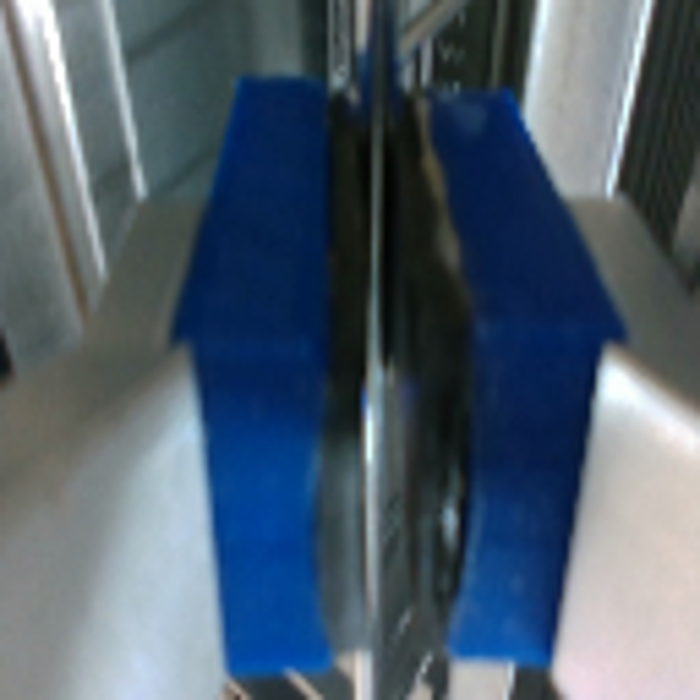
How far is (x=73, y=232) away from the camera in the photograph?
125mm

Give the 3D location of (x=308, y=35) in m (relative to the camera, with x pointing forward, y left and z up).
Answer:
(0.179, 0.011, 0.062)

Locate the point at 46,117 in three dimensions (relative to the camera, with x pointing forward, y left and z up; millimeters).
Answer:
(115, 51, 29)

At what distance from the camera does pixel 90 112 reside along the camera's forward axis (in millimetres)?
120

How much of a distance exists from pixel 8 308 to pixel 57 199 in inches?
0.76

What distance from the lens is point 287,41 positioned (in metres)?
0.171

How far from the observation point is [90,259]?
0.424ft

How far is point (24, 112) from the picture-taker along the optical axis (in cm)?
11.3

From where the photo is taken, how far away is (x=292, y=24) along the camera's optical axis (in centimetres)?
17.2

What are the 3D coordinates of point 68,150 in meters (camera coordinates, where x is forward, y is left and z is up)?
(0.118, 0.049, 0.026)

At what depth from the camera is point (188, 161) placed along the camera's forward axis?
0.486 ft

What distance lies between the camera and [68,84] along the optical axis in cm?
11.6

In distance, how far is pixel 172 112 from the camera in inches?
5.54
